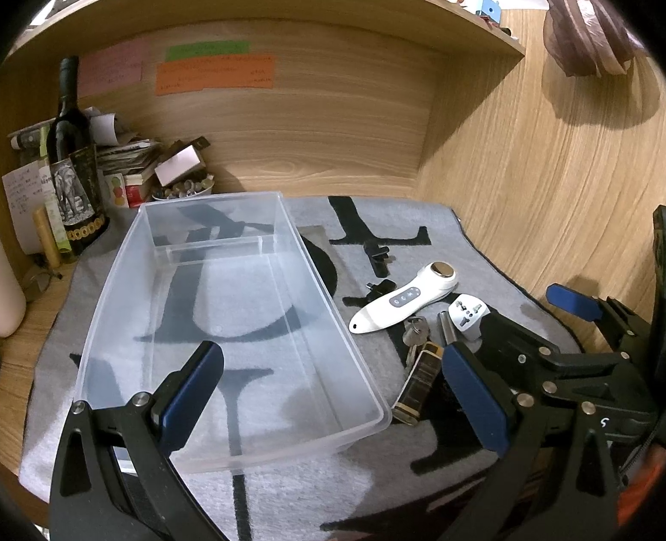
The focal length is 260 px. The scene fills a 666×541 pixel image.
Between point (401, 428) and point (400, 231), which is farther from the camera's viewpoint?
point (400, 231)

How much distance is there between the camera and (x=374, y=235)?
38.2cm

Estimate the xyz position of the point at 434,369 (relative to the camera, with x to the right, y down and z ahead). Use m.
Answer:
(0.084, 0.082, 0.195)

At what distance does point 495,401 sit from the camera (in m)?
0.064

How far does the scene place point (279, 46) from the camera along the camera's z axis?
0.310m

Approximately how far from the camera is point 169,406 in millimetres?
65

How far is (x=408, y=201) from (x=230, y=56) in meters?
0.411

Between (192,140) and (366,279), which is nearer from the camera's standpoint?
(366,279)

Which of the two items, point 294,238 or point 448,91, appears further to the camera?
point 448,91

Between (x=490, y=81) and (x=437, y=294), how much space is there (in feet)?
1.173

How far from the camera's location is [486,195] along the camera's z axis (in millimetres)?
355

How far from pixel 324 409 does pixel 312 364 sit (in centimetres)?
4.0

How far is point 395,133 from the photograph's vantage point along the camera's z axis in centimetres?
46.3

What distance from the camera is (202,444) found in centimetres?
13.2

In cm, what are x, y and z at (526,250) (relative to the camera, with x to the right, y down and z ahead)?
(27.1, -2.8, 29.4)

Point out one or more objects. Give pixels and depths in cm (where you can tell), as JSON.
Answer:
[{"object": "clear plastic bin", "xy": [363, 369]}, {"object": "white plug adapter", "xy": [468, 315], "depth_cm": 22.7}, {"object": "dark gold-capped tube", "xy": [421, 386], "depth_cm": 18.2}, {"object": "black clip", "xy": [378, 260], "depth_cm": 31.7}, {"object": "wine bottle", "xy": [74, 164]}]

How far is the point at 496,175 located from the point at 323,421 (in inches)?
15.55

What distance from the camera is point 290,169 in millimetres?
458
